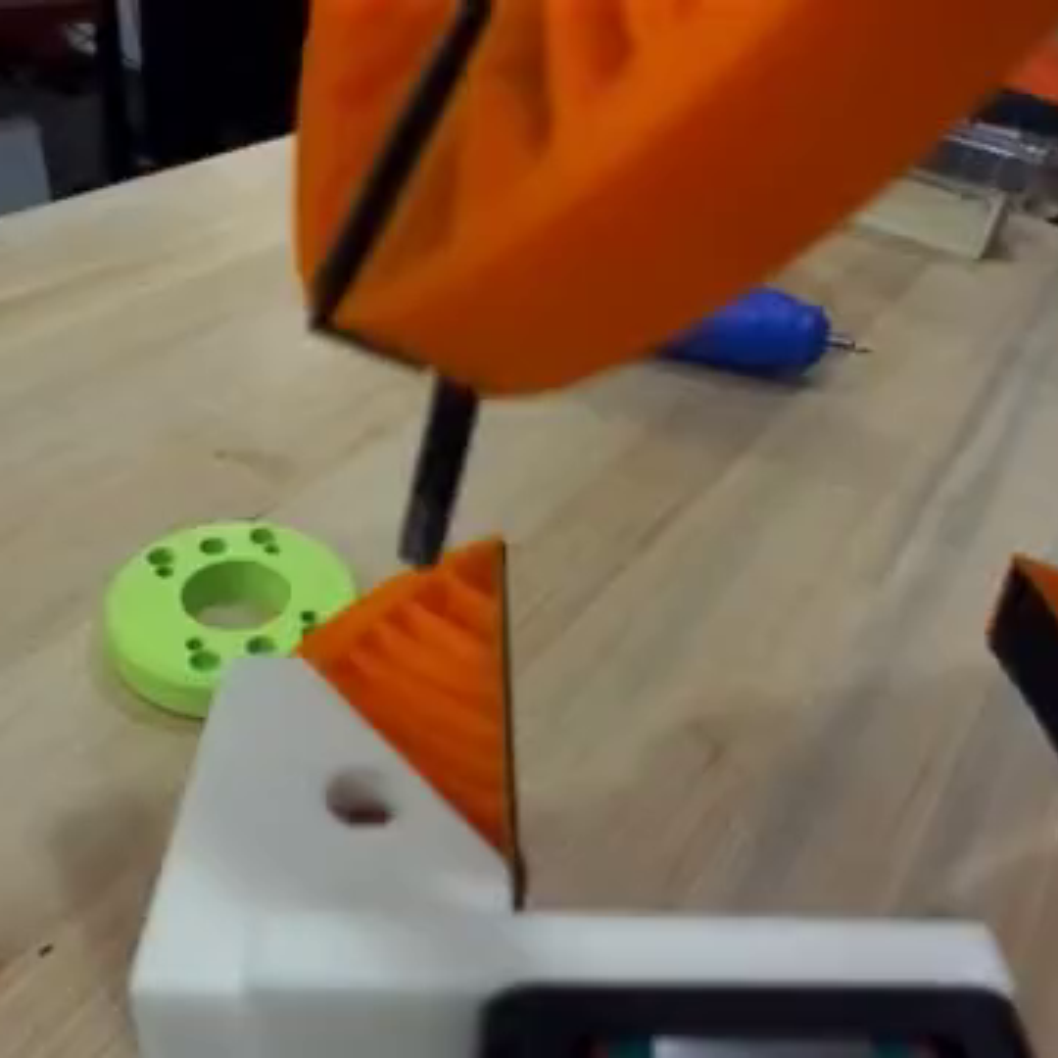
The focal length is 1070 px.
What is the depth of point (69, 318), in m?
0.57
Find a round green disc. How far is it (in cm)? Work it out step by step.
Pixel: (230, 586)
Opposite edges: (118, 673), (305, 536)
Size in pixels = √((305 - 118)² + (673 - 536)²) = 232 px
Actual size ≈ 8.8 cm
Depth = focal length · actual size / size in pixels = 1070 · 8.8 / 232 = 40.6 cm
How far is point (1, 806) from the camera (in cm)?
32.8
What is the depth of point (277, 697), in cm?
16.3
